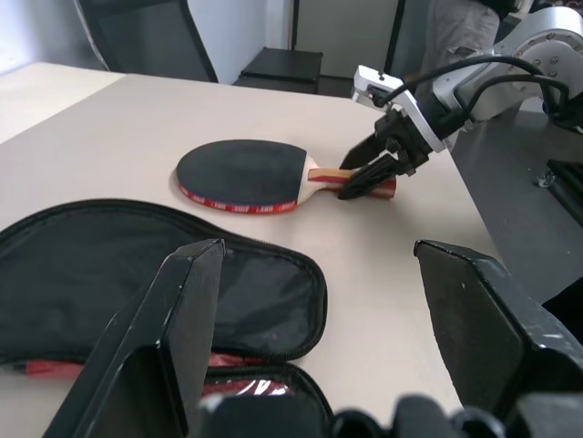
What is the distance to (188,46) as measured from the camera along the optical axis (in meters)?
0.996

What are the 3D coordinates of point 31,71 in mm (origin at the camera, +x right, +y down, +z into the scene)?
(-496, -289, 673)

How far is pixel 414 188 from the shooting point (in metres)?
0.425

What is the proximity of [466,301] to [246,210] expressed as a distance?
308mm

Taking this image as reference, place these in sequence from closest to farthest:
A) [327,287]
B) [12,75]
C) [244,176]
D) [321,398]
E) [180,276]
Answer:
[180,276] < [321,398] < [327,287] < [244,176] < [12,75]

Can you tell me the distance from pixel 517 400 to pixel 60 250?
0.327 meters

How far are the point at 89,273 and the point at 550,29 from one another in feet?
1.329

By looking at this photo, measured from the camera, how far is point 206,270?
0.279 feet

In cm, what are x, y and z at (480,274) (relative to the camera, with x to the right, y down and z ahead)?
(3.8, 1.0, 7.2)

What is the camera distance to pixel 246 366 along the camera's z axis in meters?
0.223

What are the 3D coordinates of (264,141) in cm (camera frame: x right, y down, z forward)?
(-3.6, -10.9, 48.1)

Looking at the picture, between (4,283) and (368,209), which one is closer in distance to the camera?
(4,283)

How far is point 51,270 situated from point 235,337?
15.9 cm

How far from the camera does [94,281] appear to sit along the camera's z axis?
0.898ft

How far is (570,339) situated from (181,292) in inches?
2.71

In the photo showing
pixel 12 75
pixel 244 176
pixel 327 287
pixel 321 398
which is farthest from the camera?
pixel 12 75

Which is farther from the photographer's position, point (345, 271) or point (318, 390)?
point (345, 271)

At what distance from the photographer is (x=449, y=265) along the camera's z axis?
0.277 feet

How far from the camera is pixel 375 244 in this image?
1.139 feet

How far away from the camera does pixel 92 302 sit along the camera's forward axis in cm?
25.9

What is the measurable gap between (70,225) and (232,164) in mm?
187

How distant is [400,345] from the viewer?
261 millimetres

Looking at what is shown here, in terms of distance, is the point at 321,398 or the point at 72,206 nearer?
the point at 321,398
